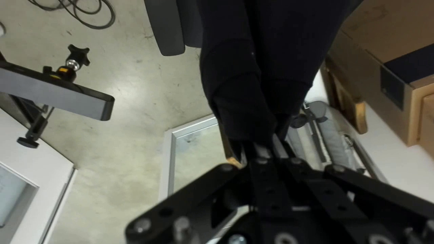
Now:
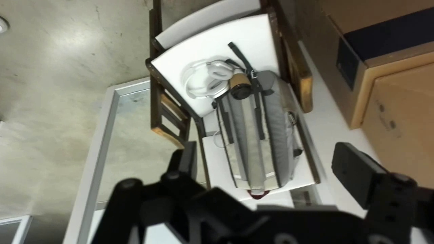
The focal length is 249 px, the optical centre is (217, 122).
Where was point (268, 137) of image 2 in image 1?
[329, 159]
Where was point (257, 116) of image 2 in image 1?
[315, 141]
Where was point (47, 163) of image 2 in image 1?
[109, 206]
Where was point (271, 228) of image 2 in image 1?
on the gripper
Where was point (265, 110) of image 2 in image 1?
[322, 135]
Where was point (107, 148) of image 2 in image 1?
[171, 185]
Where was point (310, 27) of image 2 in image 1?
[348, 60]
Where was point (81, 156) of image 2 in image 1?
[138, 197]
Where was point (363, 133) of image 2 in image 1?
[422, 148]
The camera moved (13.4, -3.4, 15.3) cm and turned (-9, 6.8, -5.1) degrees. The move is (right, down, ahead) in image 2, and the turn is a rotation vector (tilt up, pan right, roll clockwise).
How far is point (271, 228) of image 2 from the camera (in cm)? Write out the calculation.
In image 1: it moves with the camera, so can't triangulate
Estimated depth: about 7.6 cm
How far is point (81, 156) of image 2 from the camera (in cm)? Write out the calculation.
In image 1: (138, 197)
Lens distortion: small
With the camera's turn undone = (138, 197) rotated by (9, -6.8, 5.1) degrees = (102, 150)
Parallax in x = 102 - 81 = 21 px
Pixels from centre = 102 - 217 = -115 px
Depth = (focal length * move right - pixels from centre * move ahead) / parallax = (249 * 13.4 - (-115) * 15.3) / 21 = (3336.6 - (-1759.5)) / 21 = 5096.1 / 21 = 242.7 cm
